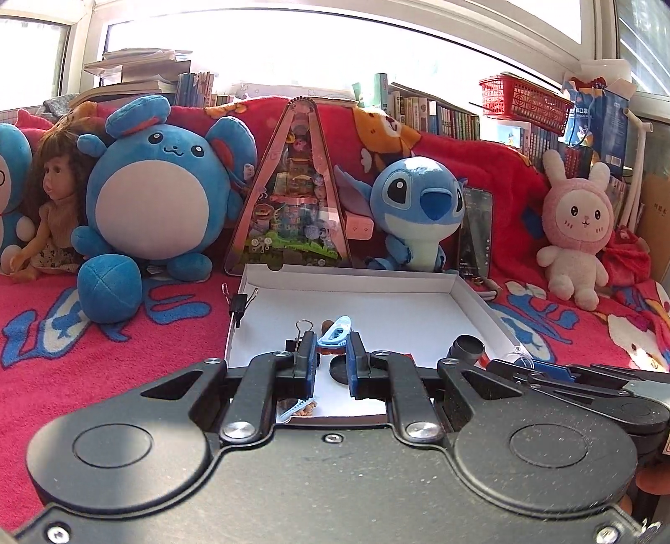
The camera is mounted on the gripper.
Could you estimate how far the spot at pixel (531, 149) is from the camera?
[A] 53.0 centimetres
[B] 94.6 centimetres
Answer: [A] 53.0 centimetres
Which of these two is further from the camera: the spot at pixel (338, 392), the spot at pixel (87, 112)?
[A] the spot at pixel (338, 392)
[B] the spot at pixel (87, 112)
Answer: [B] the spot at pixel (87, 112)
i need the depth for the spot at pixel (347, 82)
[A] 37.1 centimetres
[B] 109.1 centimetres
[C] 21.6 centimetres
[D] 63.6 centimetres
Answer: [D] 63.6 centimetres
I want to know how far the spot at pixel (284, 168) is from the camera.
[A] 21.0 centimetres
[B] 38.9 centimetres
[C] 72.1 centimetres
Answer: [B] 38.9 centimetres
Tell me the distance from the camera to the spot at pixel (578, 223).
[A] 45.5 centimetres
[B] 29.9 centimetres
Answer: [A] 45.5 centimetres
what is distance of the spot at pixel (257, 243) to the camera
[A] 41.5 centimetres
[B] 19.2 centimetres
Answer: [A] 41.5 centimetres
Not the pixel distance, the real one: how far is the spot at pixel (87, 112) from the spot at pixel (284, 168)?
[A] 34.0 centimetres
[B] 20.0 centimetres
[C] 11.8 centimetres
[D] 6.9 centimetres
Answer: [A] 34.0 centimetres
